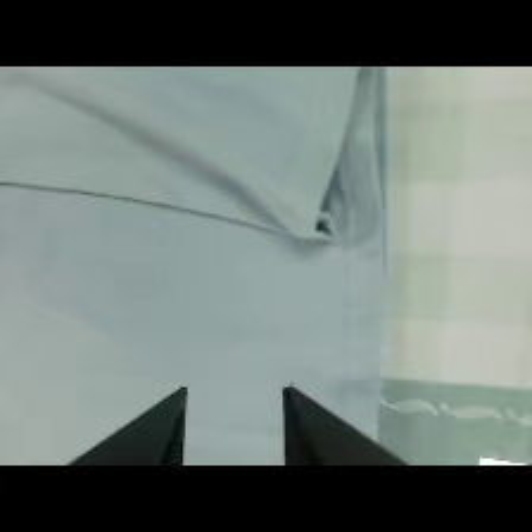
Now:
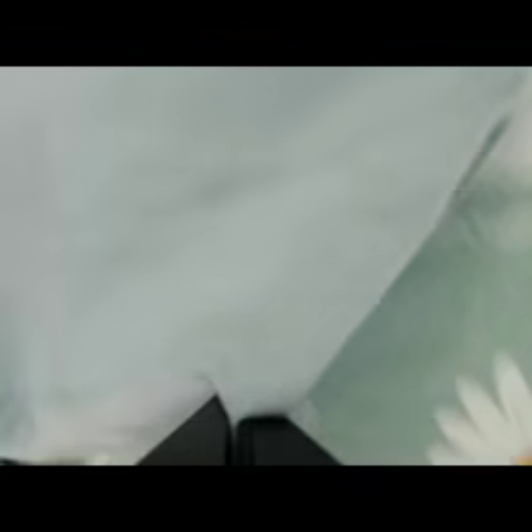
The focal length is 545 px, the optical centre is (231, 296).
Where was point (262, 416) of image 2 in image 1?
on the gripper
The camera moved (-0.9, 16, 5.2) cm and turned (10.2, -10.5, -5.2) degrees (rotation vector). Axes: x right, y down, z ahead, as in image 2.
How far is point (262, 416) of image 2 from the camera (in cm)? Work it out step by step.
Match in image 1: it moves with the camera, so can't triangulate
Depth ≈ 16.4 cm
